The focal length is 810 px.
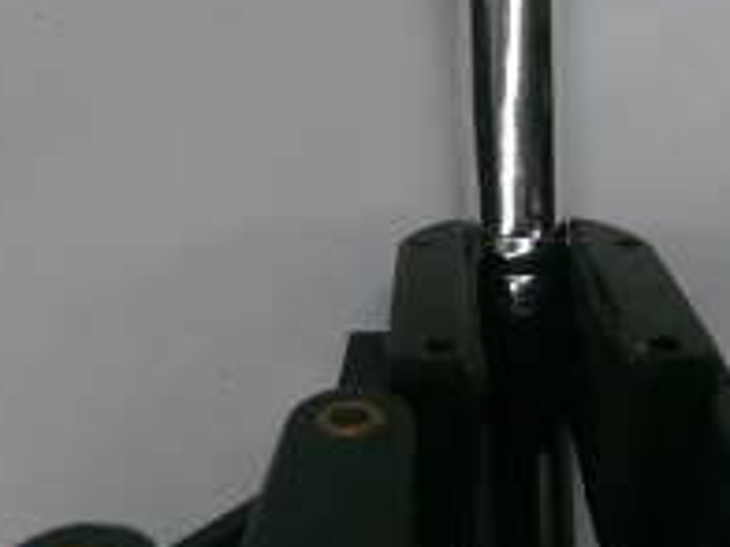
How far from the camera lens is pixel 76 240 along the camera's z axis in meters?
0.114

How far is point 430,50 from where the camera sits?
11.0cm

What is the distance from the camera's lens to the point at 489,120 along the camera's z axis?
89 millimetres

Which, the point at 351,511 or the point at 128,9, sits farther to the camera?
the point at 128,9

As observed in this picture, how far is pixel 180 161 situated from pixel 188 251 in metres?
0.012

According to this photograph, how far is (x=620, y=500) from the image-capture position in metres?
0.073

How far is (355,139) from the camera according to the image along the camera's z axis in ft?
0.362

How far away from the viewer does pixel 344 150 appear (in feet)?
0.363

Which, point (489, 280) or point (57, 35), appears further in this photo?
point (57, 35)

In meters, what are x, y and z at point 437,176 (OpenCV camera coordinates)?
(0.010, -0.013, 0.109)

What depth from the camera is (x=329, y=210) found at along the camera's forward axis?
11.1 cm

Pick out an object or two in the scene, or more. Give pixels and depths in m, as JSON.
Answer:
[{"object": "thick brush", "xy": [504, 24], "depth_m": 0.087}]

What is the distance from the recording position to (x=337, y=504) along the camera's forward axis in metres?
0.060

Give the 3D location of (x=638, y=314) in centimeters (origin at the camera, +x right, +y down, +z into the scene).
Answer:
(2.5, 0.4, 7.3)

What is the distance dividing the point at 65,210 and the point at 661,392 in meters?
0.083

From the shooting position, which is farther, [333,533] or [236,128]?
[236,128]

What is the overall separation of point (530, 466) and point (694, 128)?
5.2 cm
